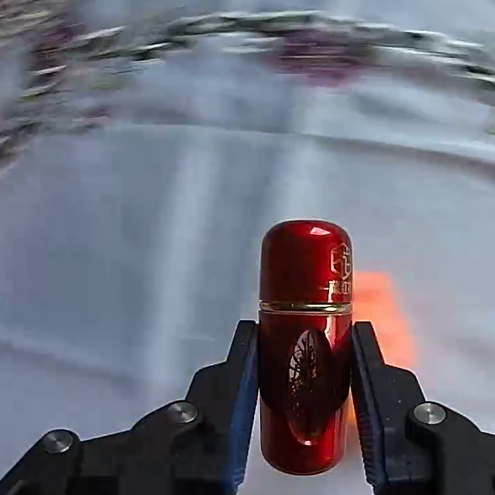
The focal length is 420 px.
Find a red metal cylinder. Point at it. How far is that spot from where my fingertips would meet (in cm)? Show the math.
Where the fingertips would meet: at (305, 339), depth ≈ 12.9 cm
Red metal cylinder: at (307, 274), depth ≈ 10.6 cm
Ahead = object depth - fingertip depth = 10.6 - 12.9 = -2.3 cm
Right of the fingertips ≈ 0.0 cm
Down from the fingertips ≈ -2.4 cm
Distance = √(ahead² + right² + down²) = √((-2.3)² + 0.0² + (-2.4)²) = 3.3 cm
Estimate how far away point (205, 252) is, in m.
0.20
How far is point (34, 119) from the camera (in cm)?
25.2
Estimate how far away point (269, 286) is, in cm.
10.8
